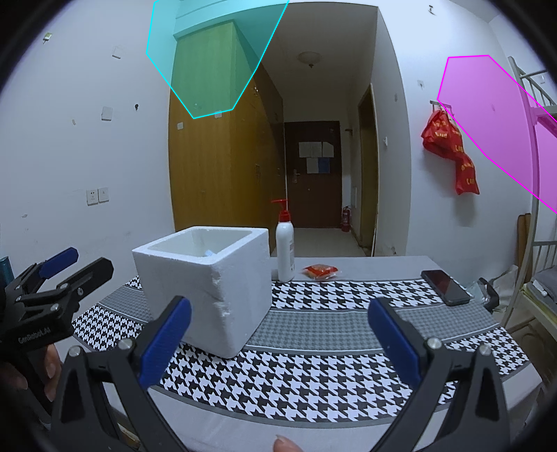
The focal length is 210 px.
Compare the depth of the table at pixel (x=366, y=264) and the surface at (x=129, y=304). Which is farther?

the table at pixel (x=366, y=264)

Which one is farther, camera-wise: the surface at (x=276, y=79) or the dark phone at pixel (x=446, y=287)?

the surface at (x=276, y=79)

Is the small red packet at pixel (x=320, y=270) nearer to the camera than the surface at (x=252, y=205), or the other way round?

the small red packet at pixel (x=320, y=270)

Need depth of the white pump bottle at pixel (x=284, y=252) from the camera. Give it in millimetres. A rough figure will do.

500 millimeters

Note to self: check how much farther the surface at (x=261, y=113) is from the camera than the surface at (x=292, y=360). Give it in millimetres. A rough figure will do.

1944 millimeters

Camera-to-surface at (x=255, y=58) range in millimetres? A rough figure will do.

1810 millimeters

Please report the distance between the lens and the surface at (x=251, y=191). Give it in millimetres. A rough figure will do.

1986 millimeters

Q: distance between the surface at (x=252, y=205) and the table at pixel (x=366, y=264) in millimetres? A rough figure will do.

1589 millimeters

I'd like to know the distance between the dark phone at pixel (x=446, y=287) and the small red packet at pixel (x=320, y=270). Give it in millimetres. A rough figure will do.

330 millimeters

